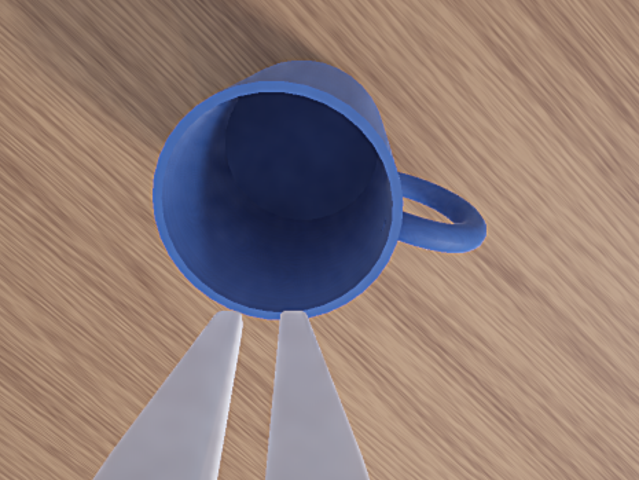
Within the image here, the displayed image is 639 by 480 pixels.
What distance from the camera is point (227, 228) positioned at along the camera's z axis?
0.210 m

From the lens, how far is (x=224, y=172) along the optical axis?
0.236 m

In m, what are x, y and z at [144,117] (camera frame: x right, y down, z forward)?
(-0.083, -0.058, 0.242)

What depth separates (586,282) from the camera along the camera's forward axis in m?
0.261

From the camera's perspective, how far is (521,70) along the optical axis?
225 mm

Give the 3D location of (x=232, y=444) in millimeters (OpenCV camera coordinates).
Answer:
(-51, 120, 315)

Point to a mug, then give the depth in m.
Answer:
[293, 194], 0.248 m

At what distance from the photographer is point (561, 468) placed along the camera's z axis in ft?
1.000

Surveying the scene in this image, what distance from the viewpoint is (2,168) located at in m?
0.256

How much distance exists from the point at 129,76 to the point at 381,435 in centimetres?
23.2

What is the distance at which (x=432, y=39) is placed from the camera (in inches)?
8.74

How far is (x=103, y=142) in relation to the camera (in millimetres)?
248
